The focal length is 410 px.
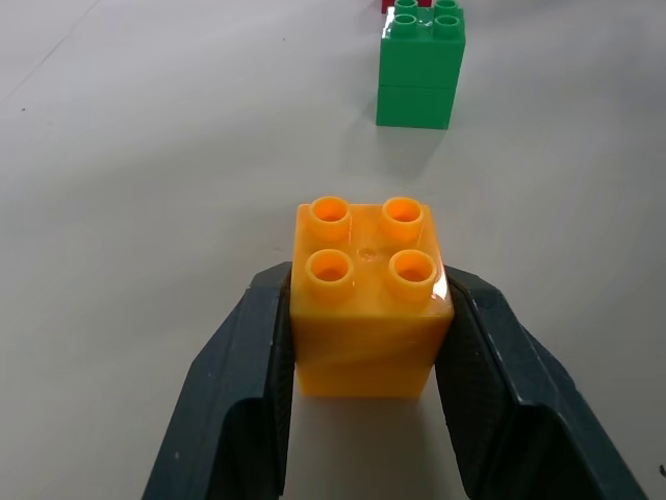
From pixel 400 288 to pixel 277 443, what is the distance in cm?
3.3

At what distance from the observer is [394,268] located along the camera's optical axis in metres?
0.078

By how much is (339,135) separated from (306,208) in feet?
0.299

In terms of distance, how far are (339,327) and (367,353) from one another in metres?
0.011

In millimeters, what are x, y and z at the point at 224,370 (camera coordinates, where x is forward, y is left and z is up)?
(62, 16, -18)

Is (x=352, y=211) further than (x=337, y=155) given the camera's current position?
No

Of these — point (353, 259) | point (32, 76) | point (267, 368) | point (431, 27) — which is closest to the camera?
point (267, 368)

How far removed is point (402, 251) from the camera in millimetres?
78

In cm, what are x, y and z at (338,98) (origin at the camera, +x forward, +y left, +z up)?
(19.4, -0.3, 7.3)

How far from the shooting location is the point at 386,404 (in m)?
0.096

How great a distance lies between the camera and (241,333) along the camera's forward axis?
6.8cm

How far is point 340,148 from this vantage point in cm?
17.0

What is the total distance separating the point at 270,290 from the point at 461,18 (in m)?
0.136

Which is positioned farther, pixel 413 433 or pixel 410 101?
pixel 410 101

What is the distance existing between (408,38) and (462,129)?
4.5 cm

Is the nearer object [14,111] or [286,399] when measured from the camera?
[286,399]

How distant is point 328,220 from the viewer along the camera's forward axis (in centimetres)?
9.4

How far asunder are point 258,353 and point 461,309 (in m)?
0.038

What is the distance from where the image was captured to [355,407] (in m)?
0.095

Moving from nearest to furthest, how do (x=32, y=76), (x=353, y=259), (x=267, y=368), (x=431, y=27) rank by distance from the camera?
(x=267, y=368)
(x=353, y=259)
(x=431, y=27)
(x=32, y=76)

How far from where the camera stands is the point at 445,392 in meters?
0.082

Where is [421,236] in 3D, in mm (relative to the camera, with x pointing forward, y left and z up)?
(89, -19, 3)

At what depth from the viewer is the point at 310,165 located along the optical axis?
16.4cm
